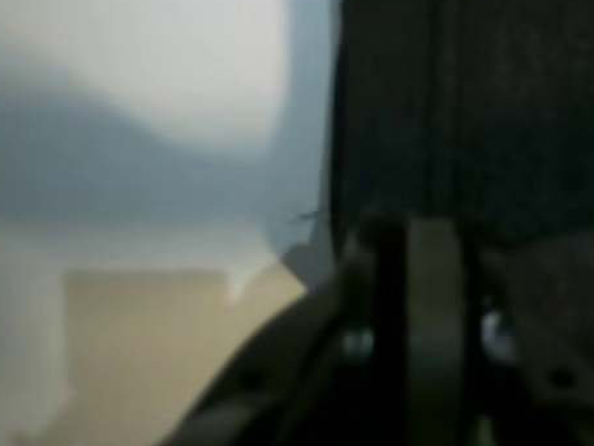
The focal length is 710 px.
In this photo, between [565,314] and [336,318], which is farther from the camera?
[565,314]

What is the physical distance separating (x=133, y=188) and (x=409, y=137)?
0.076m

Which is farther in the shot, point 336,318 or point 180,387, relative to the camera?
point 180,387

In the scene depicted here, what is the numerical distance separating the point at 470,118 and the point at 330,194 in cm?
4.1

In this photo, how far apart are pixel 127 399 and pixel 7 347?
3.8 cm

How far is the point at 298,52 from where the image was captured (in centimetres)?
18.4

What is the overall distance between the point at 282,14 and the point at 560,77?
0.069 meters

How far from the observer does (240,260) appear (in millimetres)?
197

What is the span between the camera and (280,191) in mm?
191

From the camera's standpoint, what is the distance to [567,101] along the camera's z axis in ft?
0.547

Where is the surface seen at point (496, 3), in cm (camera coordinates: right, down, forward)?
(4.7, -5.1, 16.6)

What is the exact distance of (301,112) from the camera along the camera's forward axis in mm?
186

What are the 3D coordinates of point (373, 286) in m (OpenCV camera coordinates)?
(0.011, 0.009, 0.101)

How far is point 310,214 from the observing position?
0.623 ft

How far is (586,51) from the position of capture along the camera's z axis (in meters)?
0.165

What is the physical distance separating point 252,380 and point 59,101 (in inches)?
5.37

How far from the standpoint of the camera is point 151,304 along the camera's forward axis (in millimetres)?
206

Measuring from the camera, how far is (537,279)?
0.542ft

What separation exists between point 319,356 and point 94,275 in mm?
132

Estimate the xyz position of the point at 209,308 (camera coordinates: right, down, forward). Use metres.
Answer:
(-0.023, 0.024, 0.202)
